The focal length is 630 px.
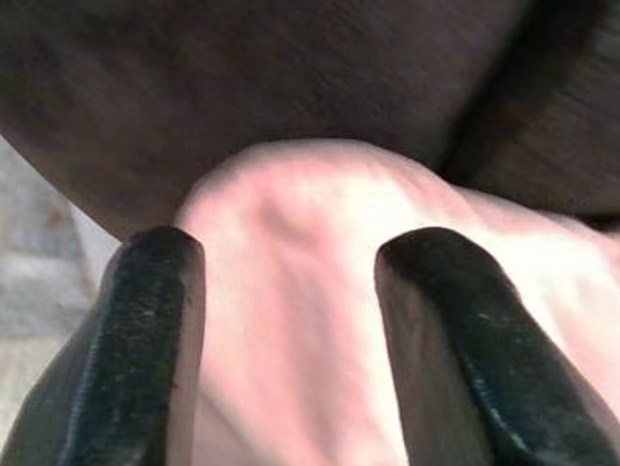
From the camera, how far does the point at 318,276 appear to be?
0.186m

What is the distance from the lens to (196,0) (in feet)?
0.571

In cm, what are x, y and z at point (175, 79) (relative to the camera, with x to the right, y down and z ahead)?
(-4.6, -5.2, 20.7)

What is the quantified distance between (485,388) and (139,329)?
3.5 centimetres

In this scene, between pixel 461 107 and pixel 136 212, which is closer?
pixel 461 107

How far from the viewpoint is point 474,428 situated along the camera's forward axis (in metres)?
0.063

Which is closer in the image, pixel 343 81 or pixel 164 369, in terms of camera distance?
pixel 164 369

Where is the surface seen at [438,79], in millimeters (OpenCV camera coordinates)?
(46, -55, 227)

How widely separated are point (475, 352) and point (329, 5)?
142 mm

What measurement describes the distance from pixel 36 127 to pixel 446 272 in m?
0.209

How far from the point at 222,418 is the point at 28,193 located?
1.375 feet

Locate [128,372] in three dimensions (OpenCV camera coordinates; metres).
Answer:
(-0.018, 0.013, 0.059)

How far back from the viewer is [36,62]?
199 mm

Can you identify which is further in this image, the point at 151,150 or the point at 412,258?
the point at 151,150

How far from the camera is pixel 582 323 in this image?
0.216m

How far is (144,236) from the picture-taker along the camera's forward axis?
8.9 centimetres

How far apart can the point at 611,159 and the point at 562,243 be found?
0.034 meters

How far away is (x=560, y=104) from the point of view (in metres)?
0.214

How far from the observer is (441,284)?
0.262 feet

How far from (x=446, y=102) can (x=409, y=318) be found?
17.0 centimetres

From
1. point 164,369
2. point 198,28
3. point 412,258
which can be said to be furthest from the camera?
point 198,28

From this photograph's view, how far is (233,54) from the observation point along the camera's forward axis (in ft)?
0.650

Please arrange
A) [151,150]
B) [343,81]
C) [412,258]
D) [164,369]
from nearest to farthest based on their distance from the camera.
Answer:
[164,369] → [412,258] → [343,81] → [151,150]
